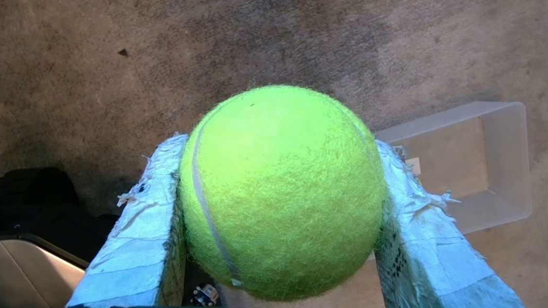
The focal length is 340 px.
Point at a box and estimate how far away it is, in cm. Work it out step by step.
Location: (464, 143)
Edges: (447, 111), (479, 229)
Size in pixels = √((479 - 447)² + (229 - 111)²) = 122 px
Real size ≈ 18.6 cm
Distance = focal length × real size / size in pixels = 340 × 18.6 / 122 = 51.8 cm
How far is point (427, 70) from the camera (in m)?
0.498
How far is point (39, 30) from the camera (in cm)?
48.6
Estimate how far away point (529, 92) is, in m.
0.508
